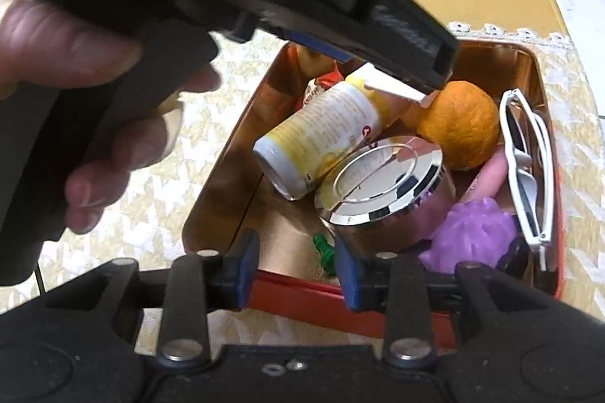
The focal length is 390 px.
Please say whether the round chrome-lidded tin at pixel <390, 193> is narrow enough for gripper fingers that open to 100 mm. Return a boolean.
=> true
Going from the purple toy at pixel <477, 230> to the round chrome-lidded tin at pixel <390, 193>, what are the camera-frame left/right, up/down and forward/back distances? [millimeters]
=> left 36 mm, then up 15 mm, then forward 26 mm
